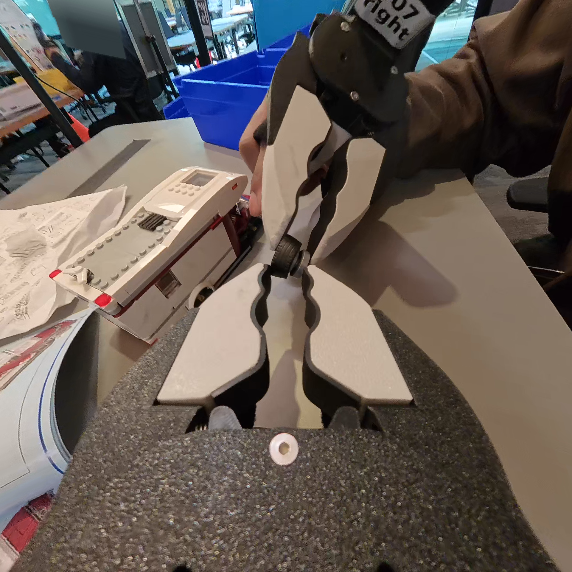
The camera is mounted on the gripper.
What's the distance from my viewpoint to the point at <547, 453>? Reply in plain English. In camera coordinates, the point at <547, 453> has a depth of 13.4 centimeters.
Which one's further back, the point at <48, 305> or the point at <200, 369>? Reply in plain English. When the point at <48, 305> and the point at <200, 369> are compared by camera distance, the farther is the point at <48, 305>.
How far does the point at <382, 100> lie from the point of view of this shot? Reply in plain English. The camera sees the point at <382, 100> at a depth of 15.2 centimeters.
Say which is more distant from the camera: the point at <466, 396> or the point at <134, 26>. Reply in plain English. Out of the point at <466, 396> and the point at <134, 26>, the one further from the camera is the point at <134, 26>.
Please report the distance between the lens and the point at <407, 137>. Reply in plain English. The depth of the point at <407, 137> is 26.3 centimeters.
